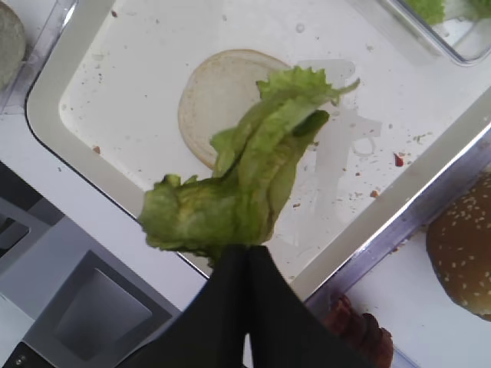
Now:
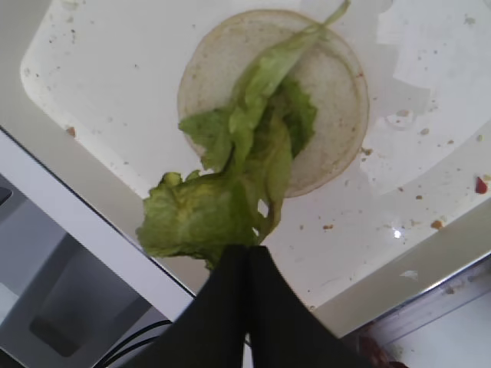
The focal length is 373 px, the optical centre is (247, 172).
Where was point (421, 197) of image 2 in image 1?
[359, 174]
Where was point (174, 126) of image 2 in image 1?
[175, 136]
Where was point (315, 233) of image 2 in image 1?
[288, 211]
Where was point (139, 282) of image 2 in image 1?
[150, 274]
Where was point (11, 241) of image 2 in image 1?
[29, 272]
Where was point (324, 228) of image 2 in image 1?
[294, 206]
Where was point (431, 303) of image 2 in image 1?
[382, 261]
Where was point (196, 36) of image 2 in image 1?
[189, 71]
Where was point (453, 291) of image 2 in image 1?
[396, 249]
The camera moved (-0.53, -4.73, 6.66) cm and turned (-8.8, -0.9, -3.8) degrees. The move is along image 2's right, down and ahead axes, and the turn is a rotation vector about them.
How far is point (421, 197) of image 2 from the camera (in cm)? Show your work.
Match in image 1: (359, 174)
Lens distortion: small
Corrected for the turn = (359, 174) rotated by (8.8, 0.9, 3.8) degrees = (368, 124)
Shift in y = 124 - 197 = -73 px
Pixels from centre = 124 - 172 = -48 px
Depth = (focal length * move down - pixels from centre * move ahead) / shift = (373 * (-4.73) - (-48) * 6.66) / (-73) = (-1764.29 - (-319.68)) / (-73) = -1444.61 / (-73) = 19.8 cm
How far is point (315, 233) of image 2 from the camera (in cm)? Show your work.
Match in image 1: (288, 211)
Lens distortion: small
Corrected for the turn = (288, 211) rotated by (8.8, 0.9, 3.8) degrees = (293, 156)
Shift in y = 156 - 233 = -77 px
Pixels from centre = 156 - 172 = -16 px
Depth = (focal length * move down - pixels from centre * move ahead) / shift = (373 * (-4.73) - (-16) * 6.66) / (-77) = (-1764.29 - (-106.56)) / (-77) = -1657.73 / (-77) = 21.5 cm
